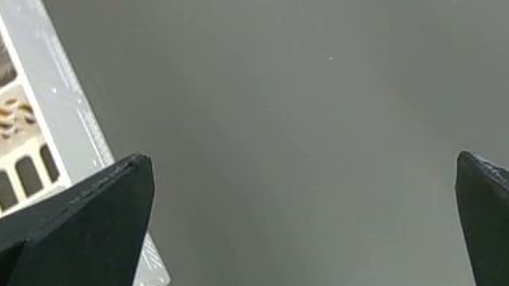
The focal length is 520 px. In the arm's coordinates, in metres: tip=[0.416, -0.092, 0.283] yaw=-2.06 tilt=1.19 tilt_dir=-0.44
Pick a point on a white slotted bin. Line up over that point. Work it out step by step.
White slotted bin: at (28, 140)
Spot straight below the gripper: (347, 228)
Offset right in the image ~ -0.267 m
Offset up in the image ~ 0.073 m
Image right, in the arm's axes = (cos(yaw), sin(yaw)) = (cos(-2.06), sin(-2.06)) = (-0.470, -0.883)
Image up, in the arm's axes = (-sin(yaw), cos(yaw)) = (0.883, -0.470)
Move = offset right * image right + offset up * image up = -0.267 * (-0.470, -0.883) + 0.073 * (0.883, -0.470) = (0.190, 0.201) m
Target = tip + move = (0.416, -0.092) + (0.190, 0.201) = (0.606, 0.109) m
Length of the move = sqrt(0.190**2 + 0.201**2) = 0.277 m
Already lined up (within 0.02 m)? 0.277 >= 0.02, so no
